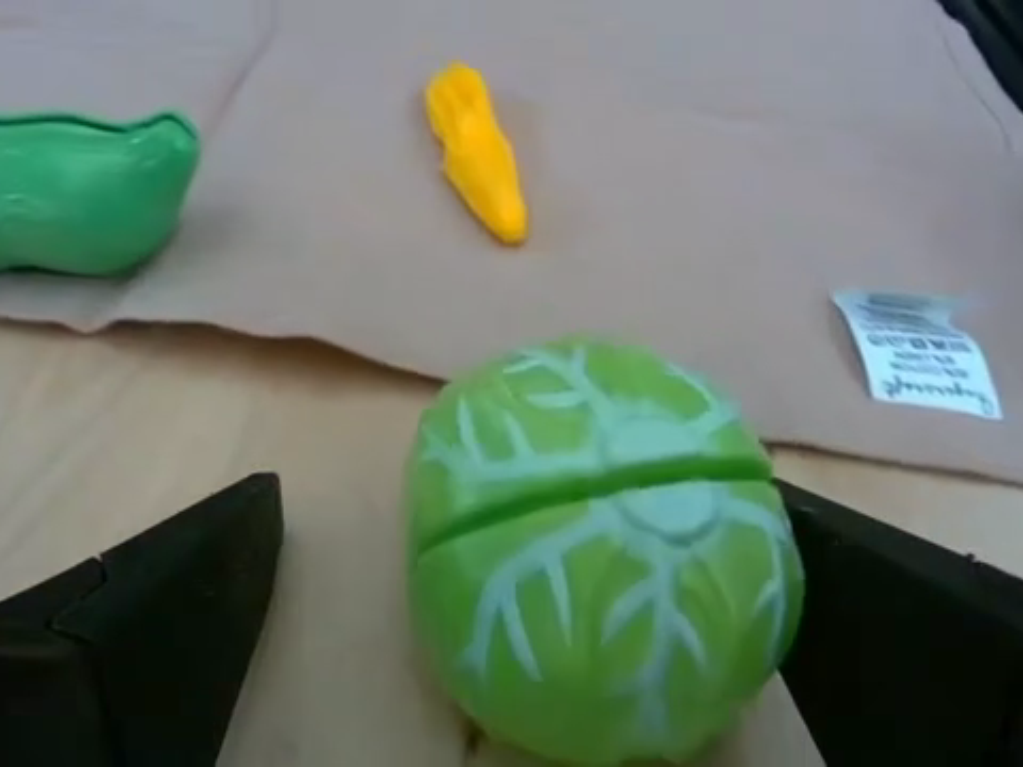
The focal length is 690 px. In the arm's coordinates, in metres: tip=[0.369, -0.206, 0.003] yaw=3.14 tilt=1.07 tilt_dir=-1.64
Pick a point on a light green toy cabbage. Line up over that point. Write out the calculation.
Light green toy cabbage: pixel (604, 565)
Where the gripper would land: (488, 511)
Offset right in the picture: about 0.004 m
Offset up in the picture: about -0.026 m
Picture right, in the arm's axes = (cos(yaw), sin(yaw)) = (cos(3.14), sin(3.14)) = (-1.000, 0.002)
Picture up, in the arm's axes = (-sin(yaw), cos(yaw)) = (-0.002, -1.000)
Move = offset right * picture right + offset up * picture up = 0.004 * (-1.000, 0.002) + (-0.026) * (-0.002, -1.000) = (-0.004, 0.026) m
New position = tip + move = (0.369, -0.206) + (-0.004, 0.026) = (0.365, -0.180) m
Length of the move = sqrt((-0.004)^2 + 0.026^2) = 0.026 m
Lined up to begin with (within 0.02 m)? 0.026 >= 0.02, so no
